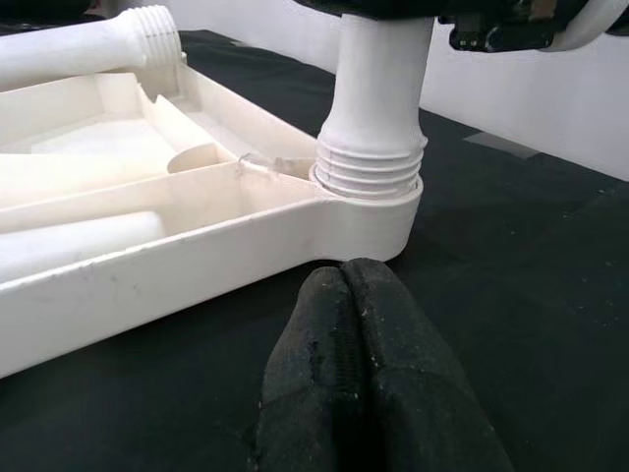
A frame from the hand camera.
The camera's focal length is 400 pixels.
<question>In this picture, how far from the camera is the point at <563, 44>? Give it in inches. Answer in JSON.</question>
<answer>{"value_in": 6}</answer>
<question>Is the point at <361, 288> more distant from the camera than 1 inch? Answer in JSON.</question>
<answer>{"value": true}</answer>
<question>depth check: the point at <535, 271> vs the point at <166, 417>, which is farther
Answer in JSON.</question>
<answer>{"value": "point at <535, 271>"}</answer>
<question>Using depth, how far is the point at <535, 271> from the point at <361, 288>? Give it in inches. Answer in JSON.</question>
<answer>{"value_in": 7}</answer>
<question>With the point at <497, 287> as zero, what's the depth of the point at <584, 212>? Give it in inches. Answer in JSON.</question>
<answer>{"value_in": 3}</answer>
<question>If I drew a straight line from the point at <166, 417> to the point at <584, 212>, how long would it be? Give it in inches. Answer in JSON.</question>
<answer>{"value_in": 11}</answer>
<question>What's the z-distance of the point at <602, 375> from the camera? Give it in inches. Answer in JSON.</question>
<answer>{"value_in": 6}</answer>
